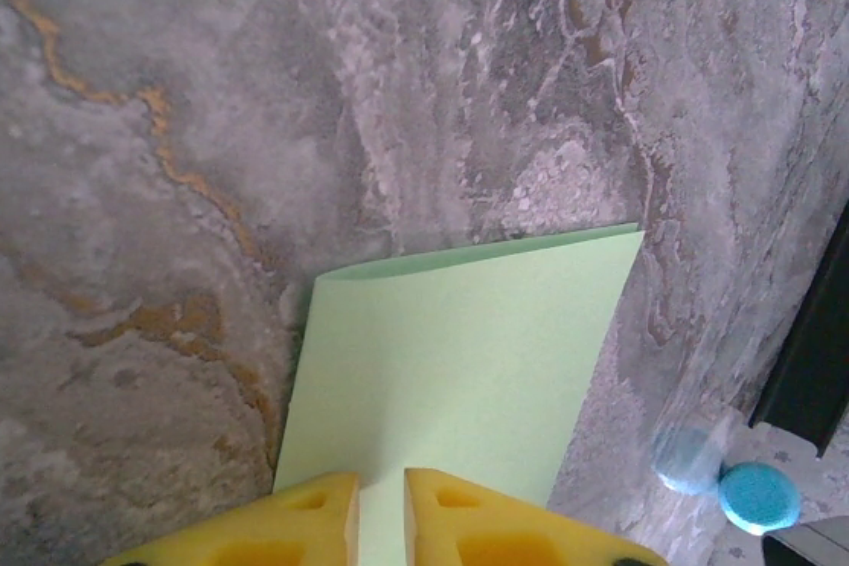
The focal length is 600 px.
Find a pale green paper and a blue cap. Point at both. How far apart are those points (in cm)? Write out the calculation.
Pale green paper: at (447, 360), depth ≈ 9.7 cm
Blue cap: at (759, 496), depth ≈ 37.3 cm
Gap in the image plane ≈ 26.5 cm
Depth gap = 37.3 - 9.7 = 27.6 cm
Distance = √(gap in the image plane² + depth gap²) = √(26.5² + 27.6²) = 38.3 cm
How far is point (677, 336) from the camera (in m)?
0.197
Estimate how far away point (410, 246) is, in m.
0.083
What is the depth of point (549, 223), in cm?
10.8
